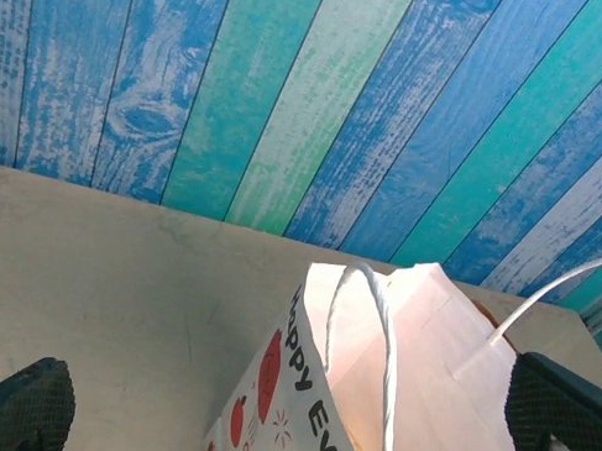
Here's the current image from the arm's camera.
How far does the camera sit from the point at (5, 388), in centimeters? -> 7.7 centimeters
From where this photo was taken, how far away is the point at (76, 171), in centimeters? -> 62.6 centimeters
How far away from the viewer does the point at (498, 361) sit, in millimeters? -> 317 millimeters
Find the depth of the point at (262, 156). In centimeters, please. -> 64.8 centimeters
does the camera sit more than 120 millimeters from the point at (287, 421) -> Yes
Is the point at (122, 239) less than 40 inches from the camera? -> Yes
